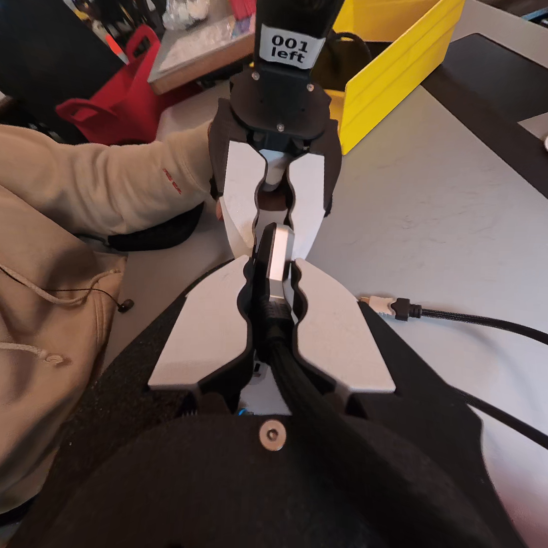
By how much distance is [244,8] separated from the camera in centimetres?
64.4

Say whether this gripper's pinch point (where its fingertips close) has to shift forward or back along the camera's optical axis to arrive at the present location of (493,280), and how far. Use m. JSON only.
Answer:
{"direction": "forward", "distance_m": 0.079}

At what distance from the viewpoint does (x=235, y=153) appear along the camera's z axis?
6.23 inches

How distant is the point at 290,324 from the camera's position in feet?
0.32

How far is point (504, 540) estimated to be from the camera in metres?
0.04

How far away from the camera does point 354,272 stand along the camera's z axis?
0.27 m

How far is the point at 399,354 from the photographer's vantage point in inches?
2.86

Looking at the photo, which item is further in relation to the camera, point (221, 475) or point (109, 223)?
point (109, 223)

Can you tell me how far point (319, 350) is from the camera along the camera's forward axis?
73 mm

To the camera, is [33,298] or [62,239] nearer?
[33,298]

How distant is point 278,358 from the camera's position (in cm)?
7.6

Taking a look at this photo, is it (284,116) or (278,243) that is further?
(284,116)

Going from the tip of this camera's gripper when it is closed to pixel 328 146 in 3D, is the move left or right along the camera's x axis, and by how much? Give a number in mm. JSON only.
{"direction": "right", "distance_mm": 41}

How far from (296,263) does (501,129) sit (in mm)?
388

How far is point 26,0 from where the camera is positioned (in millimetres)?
751

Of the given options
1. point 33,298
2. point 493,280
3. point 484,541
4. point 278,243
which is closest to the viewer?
point 484,541

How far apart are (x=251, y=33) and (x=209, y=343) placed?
2.635 feet

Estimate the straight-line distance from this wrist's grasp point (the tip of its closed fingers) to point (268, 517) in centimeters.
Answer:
11.6

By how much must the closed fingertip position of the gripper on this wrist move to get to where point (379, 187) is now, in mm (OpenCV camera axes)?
(146, -110, 171)

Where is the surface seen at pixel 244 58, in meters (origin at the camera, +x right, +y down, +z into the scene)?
(-0.080, -0.587, 0.625)

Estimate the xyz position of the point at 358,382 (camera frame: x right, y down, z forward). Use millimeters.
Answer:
(24, 30, 64)

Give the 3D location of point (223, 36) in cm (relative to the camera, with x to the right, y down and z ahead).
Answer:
(-13.7, -64.9, 62.8)

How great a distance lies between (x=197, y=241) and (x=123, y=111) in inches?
23.47

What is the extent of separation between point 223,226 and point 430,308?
0.972ft

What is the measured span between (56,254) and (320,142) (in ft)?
1.21

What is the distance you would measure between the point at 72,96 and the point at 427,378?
1266 mm

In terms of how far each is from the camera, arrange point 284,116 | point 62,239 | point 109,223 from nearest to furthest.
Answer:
point 284,116 < point 62,239 < point 109,223
